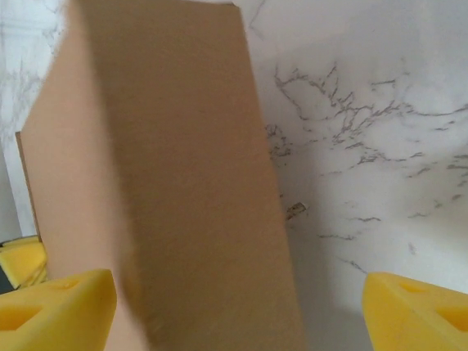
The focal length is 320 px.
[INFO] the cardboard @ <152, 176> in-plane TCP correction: left 2 centimetres, up 3 centimetres
